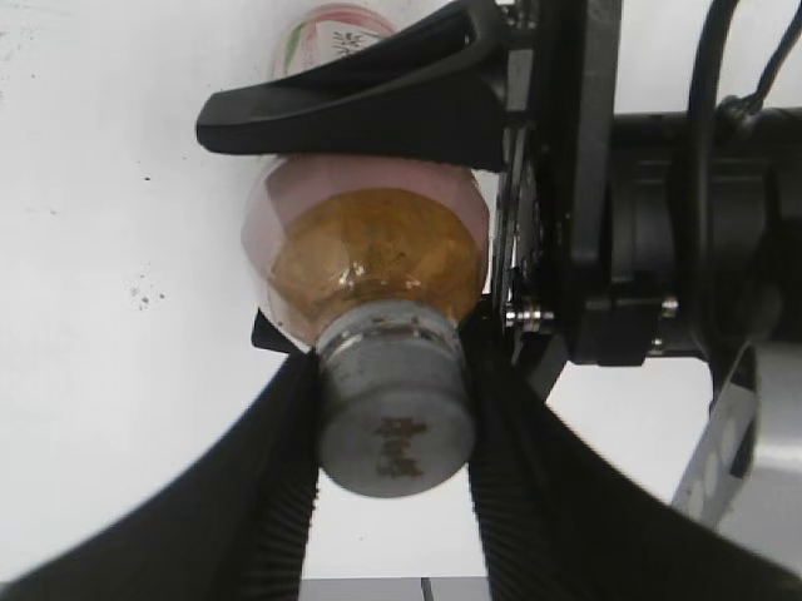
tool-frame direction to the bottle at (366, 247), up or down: up
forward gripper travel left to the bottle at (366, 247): 21 mm
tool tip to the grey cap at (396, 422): 19 mm
